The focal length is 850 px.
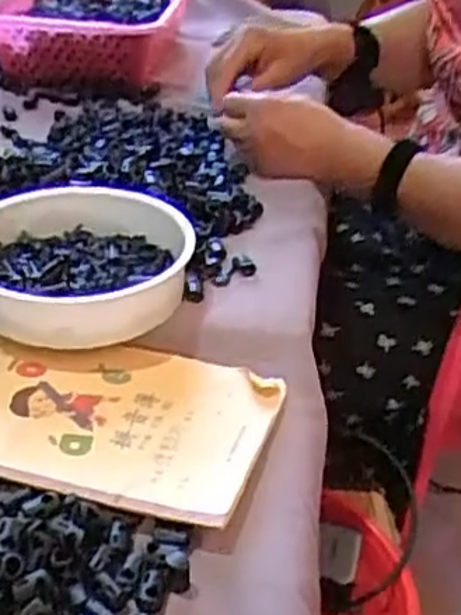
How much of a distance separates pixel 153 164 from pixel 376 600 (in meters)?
0.422

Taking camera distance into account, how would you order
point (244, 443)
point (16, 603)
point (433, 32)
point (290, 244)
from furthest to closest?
point (433, 32) → point (290, 244) → point (244, 443) → point (16, 603)

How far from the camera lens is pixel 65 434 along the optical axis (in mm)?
500

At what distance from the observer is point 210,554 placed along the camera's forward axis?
0.440 metres

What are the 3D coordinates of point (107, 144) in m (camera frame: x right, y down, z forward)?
(-0.113, -0.148, 0.795)

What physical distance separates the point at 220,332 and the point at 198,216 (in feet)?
0.508

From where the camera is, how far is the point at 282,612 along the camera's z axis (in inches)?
16.57

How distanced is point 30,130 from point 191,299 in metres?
0.378

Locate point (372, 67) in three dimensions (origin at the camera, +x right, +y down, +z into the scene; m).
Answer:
(0.161, -0.272, 1.011)

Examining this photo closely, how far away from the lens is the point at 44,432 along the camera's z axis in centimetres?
50.1

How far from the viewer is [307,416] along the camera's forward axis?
54.7 cm

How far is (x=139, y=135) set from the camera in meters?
0.841

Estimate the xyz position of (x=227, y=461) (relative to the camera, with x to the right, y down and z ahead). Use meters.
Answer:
(-0.002, 0.090, 0.491)

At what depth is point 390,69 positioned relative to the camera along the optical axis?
103.8 centimetres

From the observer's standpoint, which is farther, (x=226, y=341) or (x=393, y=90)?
(x=393, y=90)

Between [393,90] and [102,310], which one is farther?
[393,90]

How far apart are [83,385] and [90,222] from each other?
17.7 cm

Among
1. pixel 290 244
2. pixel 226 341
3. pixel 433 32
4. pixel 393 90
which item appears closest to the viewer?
pixel 226 341

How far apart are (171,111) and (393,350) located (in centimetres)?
35.3

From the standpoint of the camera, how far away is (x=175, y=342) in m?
0.584

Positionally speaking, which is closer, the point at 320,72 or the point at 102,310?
the point at 102,310

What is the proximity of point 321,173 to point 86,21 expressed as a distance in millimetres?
385

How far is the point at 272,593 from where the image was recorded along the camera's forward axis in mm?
427
